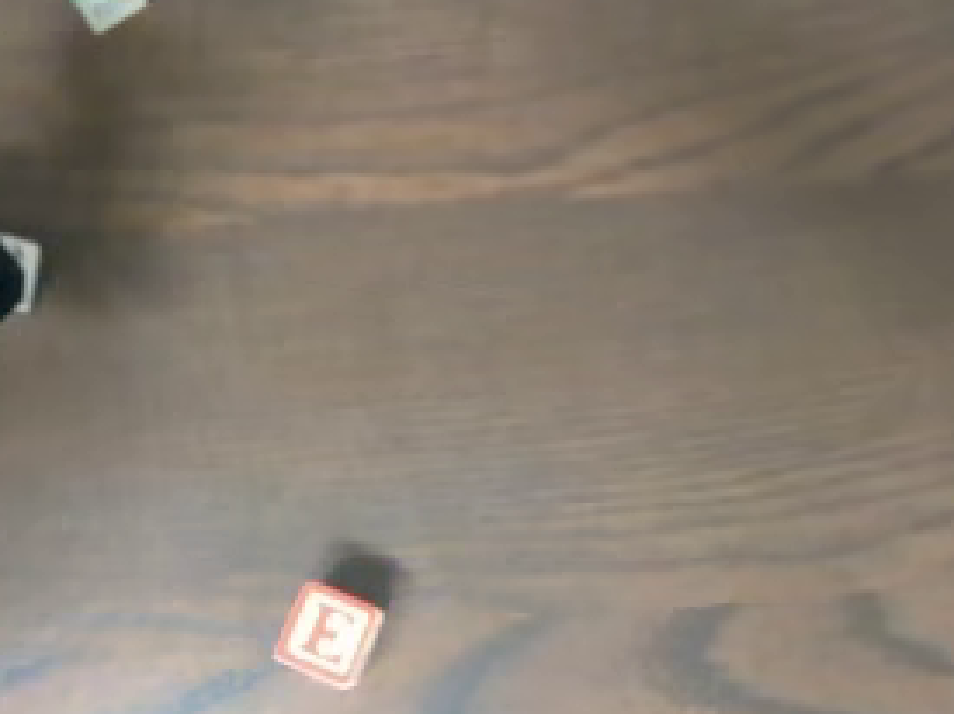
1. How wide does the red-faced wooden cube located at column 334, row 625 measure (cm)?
3.2 cm.
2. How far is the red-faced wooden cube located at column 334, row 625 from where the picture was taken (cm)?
41.9 cm.
